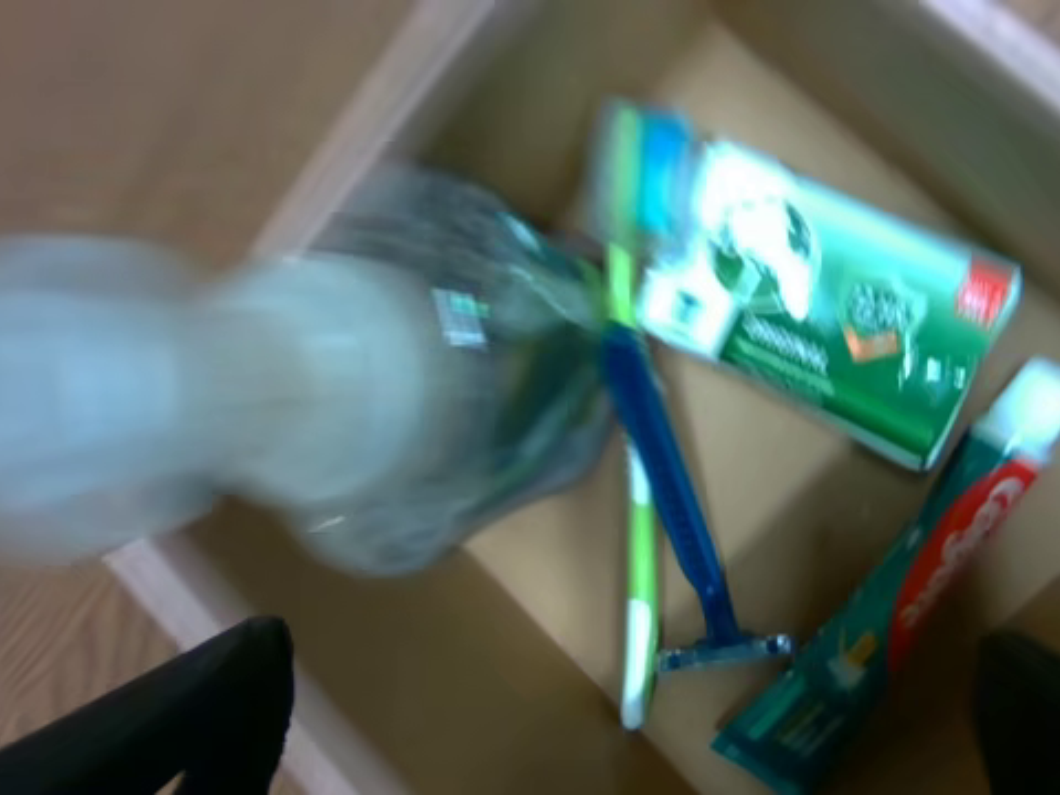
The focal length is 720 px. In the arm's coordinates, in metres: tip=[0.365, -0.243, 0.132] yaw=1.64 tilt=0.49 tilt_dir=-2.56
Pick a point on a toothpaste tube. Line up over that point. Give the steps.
Toothpaste tube: pixel (785, 738)
Spot straight below the gripper: (742, 496)
Offset right in the picture ≈ 0.014 m
Offset up in the picture ≈ -0.072 m
Picture right, in the arm's axes = (cos(yaw), sin(yaw)) = (cos(1.64), sin(1.64)) = (-0.069, 0.998)
Picture up, in the arm's axes = (-sin(yaw), cos(yaw)) = (-0.998, -0.069)
Move = offset right × picture right + offset up × picture up = 0.014 × (-0.069, 0.998) + (-0.072) × (-0.998, -0.069) = (0.071, 0.019) m
Goal = tip + move = (0.365, -0.243) + (0.071, 0.019) = (0.436, -0.224) m
Length of the move = √(0.071² + 0.019²) = 0.073 m
Lined up before moving (within 0.02 m)? 0.073 ≥ 0.02, so no
